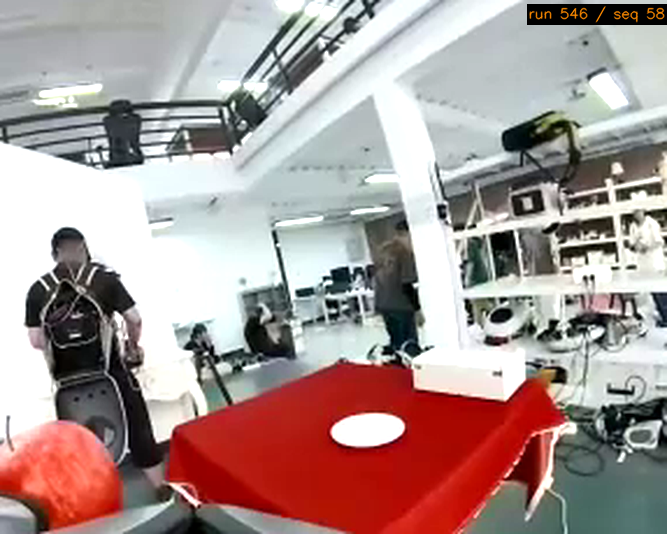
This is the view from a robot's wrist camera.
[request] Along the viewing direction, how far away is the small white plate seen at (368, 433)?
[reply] Somewhere near 72 centimeters.
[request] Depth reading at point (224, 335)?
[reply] About 515 centimeters from the camera.
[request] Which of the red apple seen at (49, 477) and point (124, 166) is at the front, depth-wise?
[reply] The red apple seen at (49, 477) is closer to the camera.
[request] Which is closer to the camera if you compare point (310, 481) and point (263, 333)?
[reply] That's point (310, 481).
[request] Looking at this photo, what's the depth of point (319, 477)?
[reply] Depth: 57 centimeters.
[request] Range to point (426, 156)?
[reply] Depth: 280 centimeters.
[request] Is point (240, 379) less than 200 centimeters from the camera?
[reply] no
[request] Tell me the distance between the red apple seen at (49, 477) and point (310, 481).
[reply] Close to 54 centimeters.
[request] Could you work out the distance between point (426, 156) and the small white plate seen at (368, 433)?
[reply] My estimate is 247 centimeters.
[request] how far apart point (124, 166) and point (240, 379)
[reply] About 306 centimeters.
